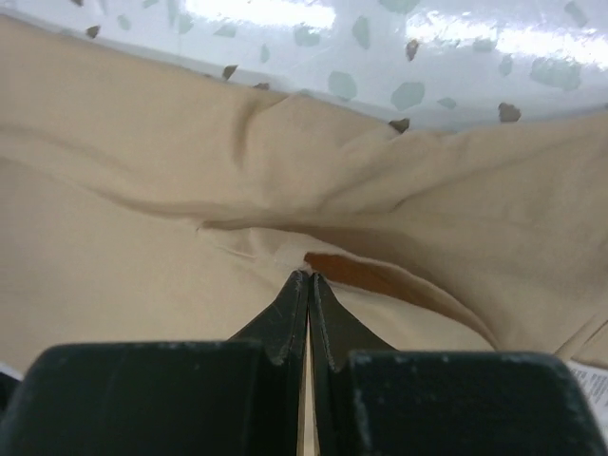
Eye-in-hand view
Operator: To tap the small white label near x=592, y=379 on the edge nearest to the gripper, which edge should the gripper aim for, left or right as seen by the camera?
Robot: left
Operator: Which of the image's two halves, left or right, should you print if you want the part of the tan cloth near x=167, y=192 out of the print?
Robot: right
